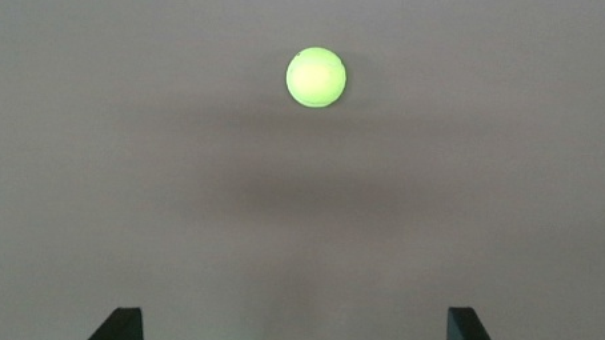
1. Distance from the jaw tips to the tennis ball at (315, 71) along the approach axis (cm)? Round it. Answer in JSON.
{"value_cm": 40}
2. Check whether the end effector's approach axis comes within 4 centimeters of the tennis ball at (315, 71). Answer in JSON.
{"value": false}
